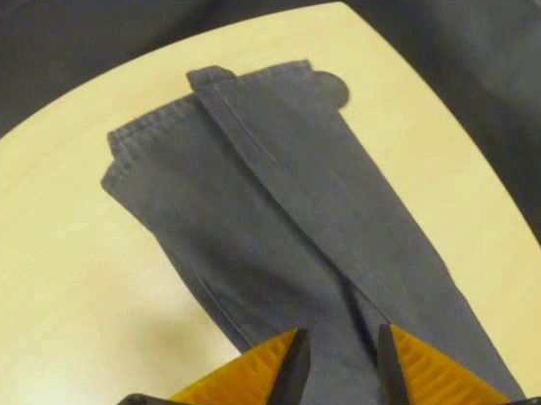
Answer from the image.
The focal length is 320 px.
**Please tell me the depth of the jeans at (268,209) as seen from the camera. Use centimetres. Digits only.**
30.0

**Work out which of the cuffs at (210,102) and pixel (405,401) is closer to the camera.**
pixel (405,401)

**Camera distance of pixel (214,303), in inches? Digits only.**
10.8

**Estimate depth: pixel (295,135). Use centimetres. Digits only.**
32.6

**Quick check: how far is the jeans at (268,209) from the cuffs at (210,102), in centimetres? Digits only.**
14.5

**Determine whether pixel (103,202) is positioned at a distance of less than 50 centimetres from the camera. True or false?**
True

